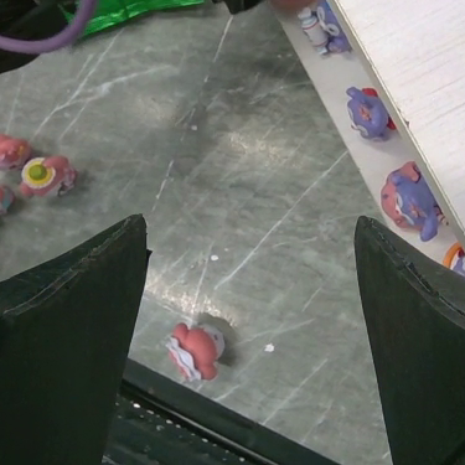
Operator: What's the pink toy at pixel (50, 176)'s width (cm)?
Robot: about 4.0 cm
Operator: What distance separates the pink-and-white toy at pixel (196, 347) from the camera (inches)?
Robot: about 17.8 in
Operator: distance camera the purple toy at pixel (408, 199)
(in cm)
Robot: about 37.0 cm
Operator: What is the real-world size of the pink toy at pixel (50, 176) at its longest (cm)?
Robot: about 5.6 cm
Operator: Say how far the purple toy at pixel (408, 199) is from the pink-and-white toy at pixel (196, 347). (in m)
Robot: about 0.240 m
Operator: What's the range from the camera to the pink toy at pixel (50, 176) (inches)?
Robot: about 19.9 in
